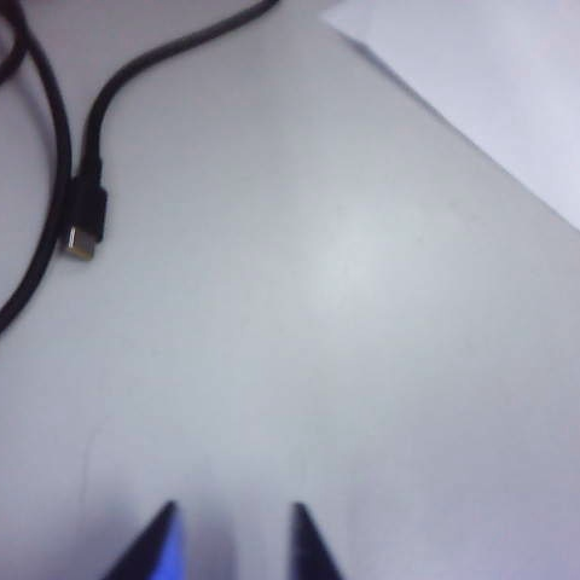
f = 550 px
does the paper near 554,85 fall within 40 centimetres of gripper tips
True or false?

true

